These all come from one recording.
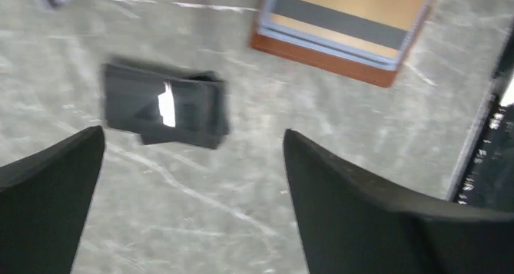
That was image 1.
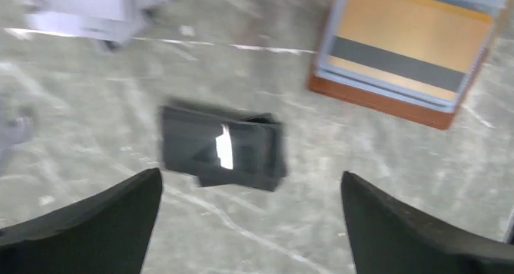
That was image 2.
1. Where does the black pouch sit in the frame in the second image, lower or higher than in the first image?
lower
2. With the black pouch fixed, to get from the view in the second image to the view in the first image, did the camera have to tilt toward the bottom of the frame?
yes
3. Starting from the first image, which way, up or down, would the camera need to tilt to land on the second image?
up
